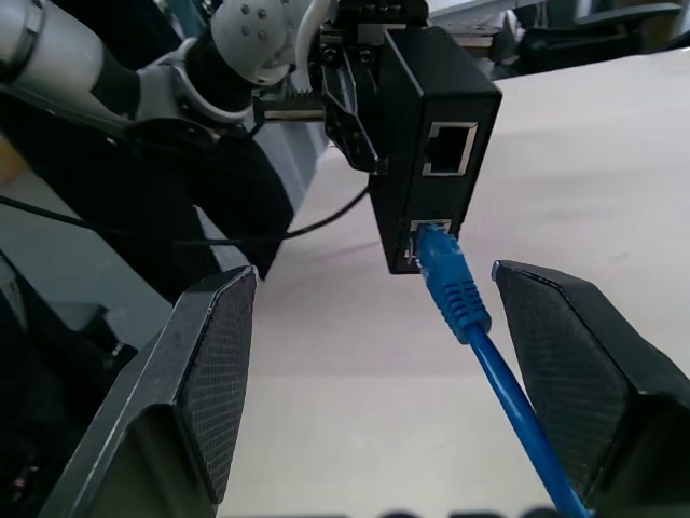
[request] Does the camera see the point at [578, 305] at a greater distance than the point at [202, 138]? Reply YES or NO.
[reply] NO
